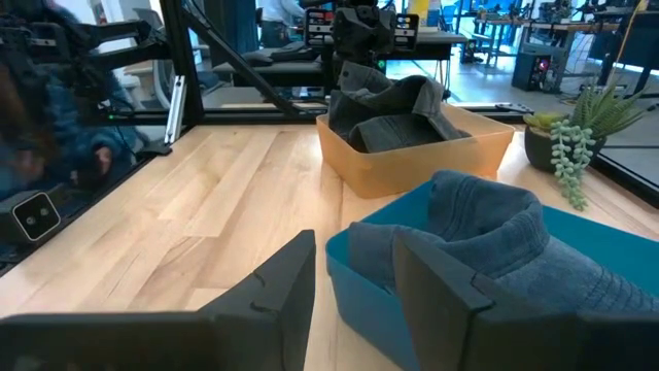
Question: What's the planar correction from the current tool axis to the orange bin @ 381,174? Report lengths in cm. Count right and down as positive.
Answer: (5.7, 7.8)

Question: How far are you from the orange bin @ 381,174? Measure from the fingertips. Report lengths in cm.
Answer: 32.1

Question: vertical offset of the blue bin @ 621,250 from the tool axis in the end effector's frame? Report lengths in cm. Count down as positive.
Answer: 8.2

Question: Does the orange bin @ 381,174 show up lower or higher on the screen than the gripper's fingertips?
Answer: Higher.

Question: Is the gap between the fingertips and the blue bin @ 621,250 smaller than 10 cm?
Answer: Nope.

